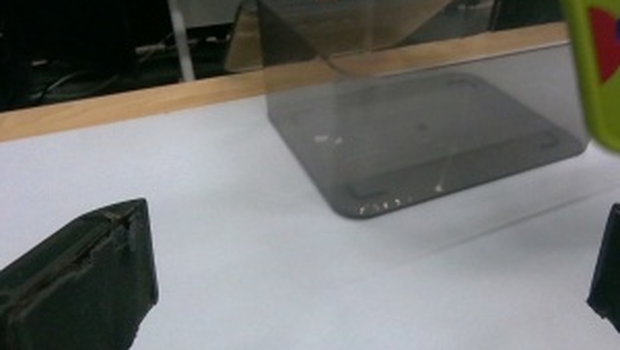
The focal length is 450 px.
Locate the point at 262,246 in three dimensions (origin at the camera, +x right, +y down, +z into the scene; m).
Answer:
(-0.028, 0.043, 0.266)

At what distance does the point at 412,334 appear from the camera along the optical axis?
0.216 metres

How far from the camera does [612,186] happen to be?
1.014ft

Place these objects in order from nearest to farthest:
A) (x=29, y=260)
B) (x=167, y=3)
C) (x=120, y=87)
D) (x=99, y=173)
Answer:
(x=29, y=260) < (x=99, y=173) < (x=167, y=3) < (x=120, y=87)

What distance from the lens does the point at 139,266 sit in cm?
8.1

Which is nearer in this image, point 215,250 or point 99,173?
point 215,250

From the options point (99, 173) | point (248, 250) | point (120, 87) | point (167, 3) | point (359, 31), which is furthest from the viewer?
point (120, 87)

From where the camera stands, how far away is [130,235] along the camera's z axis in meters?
0.079

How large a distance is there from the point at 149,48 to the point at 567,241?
5.817ft

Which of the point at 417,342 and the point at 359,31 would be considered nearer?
the point at 417,342

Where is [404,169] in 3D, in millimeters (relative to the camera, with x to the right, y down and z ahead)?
(58, -3, 270)

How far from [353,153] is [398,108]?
0.116ft

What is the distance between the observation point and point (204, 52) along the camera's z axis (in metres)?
1.769

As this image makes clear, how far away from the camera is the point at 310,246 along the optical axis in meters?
0.266

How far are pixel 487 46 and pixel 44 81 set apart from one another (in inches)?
73.44

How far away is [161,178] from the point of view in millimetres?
320

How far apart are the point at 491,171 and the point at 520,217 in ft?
0.124

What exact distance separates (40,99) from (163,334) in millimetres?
1803

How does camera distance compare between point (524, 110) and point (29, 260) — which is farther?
point (524, 110)

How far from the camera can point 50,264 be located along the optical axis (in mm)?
65

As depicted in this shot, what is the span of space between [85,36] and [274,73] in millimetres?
1494

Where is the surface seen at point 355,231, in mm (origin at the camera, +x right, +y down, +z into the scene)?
(28, 35, 275)

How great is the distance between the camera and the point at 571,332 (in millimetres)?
215
